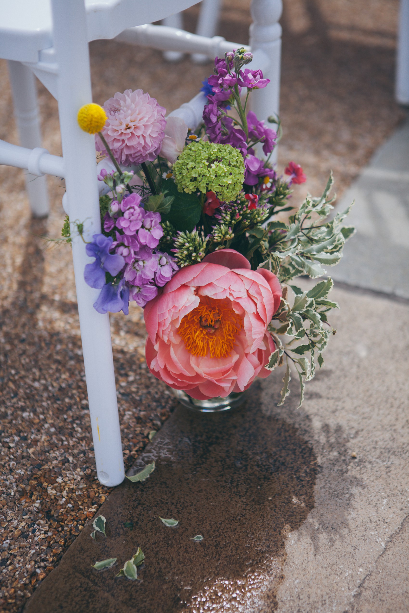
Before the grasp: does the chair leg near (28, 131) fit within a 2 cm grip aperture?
no

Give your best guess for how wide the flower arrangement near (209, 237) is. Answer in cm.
26.7 cm

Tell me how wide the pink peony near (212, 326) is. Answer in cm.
roughly 15.4 cm

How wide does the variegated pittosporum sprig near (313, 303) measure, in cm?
I'd say 8.1 cm.

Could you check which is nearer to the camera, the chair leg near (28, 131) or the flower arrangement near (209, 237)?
The flower arrangement sits closer.

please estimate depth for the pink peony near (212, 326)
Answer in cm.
Maybe 85.6 cm.

